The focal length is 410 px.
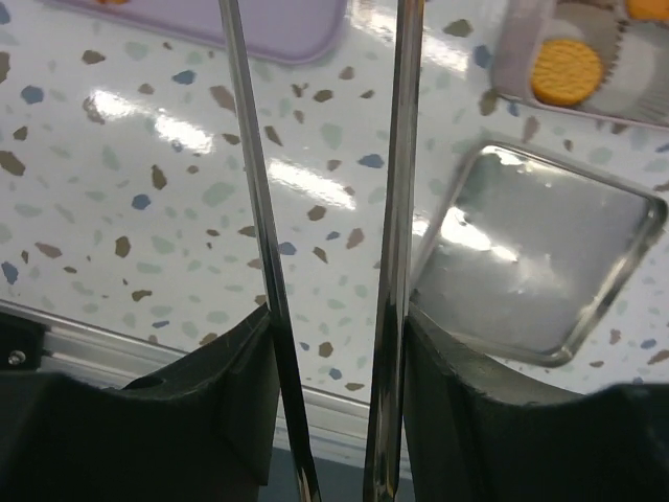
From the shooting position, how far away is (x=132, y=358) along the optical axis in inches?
15.44

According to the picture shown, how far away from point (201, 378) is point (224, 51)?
270mm

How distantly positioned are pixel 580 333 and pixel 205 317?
1.190 ft

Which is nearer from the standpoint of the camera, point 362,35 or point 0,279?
point 362,35

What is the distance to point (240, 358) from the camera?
0.089 metres

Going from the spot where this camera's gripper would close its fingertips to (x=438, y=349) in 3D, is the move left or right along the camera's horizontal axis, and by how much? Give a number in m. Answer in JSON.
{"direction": "right", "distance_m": 0.024}

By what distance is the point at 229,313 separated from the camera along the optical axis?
0.377 m

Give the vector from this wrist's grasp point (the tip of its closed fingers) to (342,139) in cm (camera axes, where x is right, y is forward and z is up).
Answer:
(0.1, 16.4, 10.8)

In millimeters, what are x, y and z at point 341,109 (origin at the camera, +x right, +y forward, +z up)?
(-1, 304, 109)

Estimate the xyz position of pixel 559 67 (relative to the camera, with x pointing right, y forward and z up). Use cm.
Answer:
(14.3, 26.9, 12.5)

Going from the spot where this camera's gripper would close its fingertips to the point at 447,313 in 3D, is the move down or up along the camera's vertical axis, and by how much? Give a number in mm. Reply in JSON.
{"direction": "down", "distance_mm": 35}

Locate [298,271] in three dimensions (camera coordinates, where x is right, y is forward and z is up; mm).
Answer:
(-39, 362, -12)

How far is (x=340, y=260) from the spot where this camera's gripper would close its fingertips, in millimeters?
210

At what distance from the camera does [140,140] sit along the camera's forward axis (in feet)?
1.006

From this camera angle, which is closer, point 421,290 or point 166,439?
point 166,439

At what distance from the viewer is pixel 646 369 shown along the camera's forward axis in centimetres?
43.3

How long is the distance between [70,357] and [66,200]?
163 mm

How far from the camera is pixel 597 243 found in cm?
36.3

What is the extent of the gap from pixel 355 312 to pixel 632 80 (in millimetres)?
283

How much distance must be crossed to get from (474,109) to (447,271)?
138 mm

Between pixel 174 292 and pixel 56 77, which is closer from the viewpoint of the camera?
pixel 56 77

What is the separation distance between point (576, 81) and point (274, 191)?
0.226 meters

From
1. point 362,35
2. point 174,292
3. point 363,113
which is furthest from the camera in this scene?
point 174,292

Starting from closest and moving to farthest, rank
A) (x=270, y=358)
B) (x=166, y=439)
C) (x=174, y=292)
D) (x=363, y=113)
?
(x=166, y=439), (x=270, y=358), (x=363, y=113), (x=174, y=292)

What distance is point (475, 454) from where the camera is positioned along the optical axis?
0.062 m

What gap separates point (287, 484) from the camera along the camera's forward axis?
1.567 feet

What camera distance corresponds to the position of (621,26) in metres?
0.259
